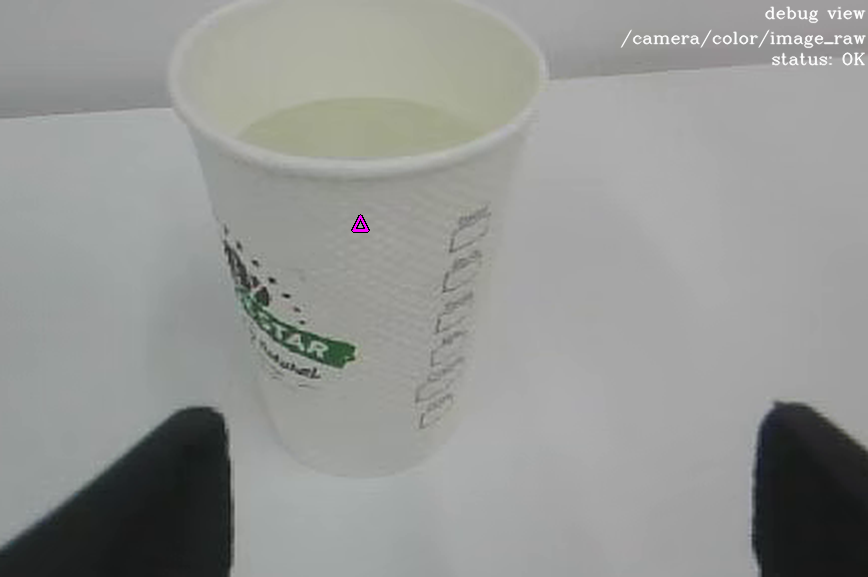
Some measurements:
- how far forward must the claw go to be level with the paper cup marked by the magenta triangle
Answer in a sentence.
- For the fingertips to be even with the paper cup marked by the magenta triangle, the arm must advance 9.1 cm.
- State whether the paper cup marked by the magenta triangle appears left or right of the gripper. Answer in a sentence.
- To line up with the paper cup marked by the magenta triangle, the gripper must shift left.
